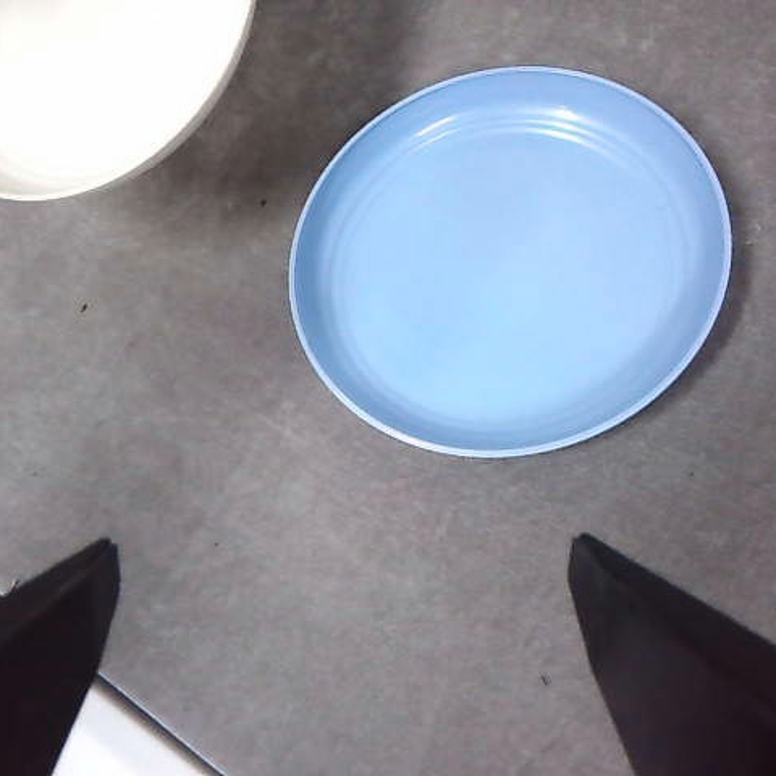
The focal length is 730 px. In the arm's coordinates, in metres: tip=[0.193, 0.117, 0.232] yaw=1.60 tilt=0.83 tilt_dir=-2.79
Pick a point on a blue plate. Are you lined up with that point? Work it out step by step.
Blue plate: pixel (510, 274)
Going straight down, the gripper lands at: (504, 644)
Error right in the picture ~ 0.018 m
Error up in the picture ~ 0.169 m
Picture right, in the arm's axes = (cos(yaw), sin(yaw)) = (cos(1.60), sin(1.60)) = (-0.029, 1.000)
Picture up, in the arm's axes = (-sin(yaw), cos(yaw)) = (-1.000, -0.029)
Move = error right * picture right + error up * picture up = 0.018 * (-0.029, 1.000) + 0.169 * (-1.000, -0.029) = (-0.170, 0.013) m
Target = tip + move = (0.193, 0.117) + (-0.170, 0.013) = (0.023, 0.130) m
Length of the move = sqrt((-0.170)**2 + 0.013**2) = 0.170 m
Lined up (within 0.02 m)? 0.170 >= 0.02, so no
